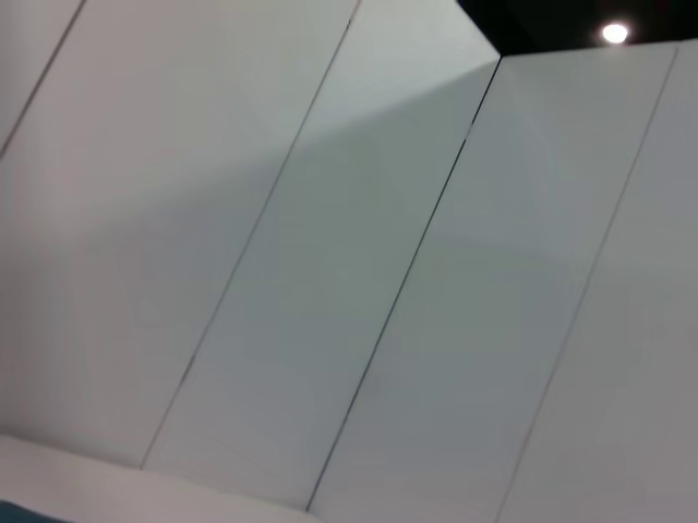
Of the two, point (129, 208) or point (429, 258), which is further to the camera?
point (429, 258)

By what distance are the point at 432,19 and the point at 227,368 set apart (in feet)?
2.59

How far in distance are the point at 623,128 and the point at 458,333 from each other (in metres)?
0.48

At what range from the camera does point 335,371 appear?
1.32 m

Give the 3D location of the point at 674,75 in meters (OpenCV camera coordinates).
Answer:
(0.591, -0.338, 1.192)

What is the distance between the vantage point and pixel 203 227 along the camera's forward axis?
3.577 feet

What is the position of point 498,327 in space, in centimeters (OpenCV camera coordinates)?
(28.5, 11.2, 120.4)

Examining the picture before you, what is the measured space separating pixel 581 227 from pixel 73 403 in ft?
2.92

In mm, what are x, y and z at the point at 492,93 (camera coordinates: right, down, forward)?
(332, -381, 1471)

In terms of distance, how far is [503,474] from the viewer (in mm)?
1082

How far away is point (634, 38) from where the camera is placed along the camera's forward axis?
11.108ft

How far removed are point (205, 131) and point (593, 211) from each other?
68.0cm

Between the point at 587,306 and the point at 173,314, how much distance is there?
678 millimetres

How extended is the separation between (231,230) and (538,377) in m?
0.57

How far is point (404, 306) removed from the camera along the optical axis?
1.38 meters

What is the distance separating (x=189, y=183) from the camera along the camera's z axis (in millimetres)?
1063

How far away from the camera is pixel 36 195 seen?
93.1 cm

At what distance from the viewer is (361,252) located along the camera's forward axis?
131.7 cm

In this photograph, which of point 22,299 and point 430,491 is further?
point 430,491

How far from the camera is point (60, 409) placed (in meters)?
1.00
